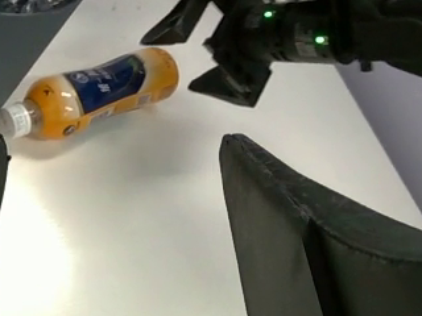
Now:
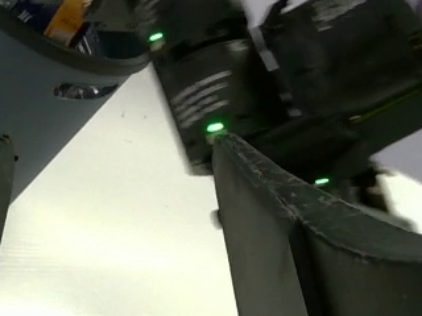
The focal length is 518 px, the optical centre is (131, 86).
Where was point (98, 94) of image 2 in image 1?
[61, 5]
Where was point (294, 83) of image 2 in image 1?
moved
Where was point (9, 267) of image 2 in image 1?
out of view
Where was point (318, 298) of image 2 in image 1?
on the gripper
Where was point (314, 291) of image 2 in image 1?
on the gripper
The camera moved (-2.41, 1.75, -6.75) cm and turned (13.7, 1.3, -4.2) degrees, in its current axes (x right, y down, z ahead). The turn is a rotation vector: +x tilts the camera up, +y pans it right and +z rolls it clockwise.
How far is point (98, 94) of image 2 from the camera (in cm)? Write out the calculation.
Same point in image 1: (61, 5)
Lens distortion: small
With the camera's turn undone = (61, 5) rotated by (-13.7, -1.3, 4.2) degrees = (51, 124)
Parallax in x = 51 - 98 = -47 px
Pixels from centre = 51 - 131 = -80 px
Depth = (focal length * move right - pixels from centre * move ahead) / parallax = (518 * (-2.41) - (-80) * (-6.75)) / (-47) = (-1248.38 - 540) / (-47) = -1788.38 / (-47) = 38.1 cm
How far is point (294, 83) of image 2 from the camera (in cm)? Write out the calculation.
Same point in image 1: it moved, so can't triangulate
Estimated depth: about 22.5 cm
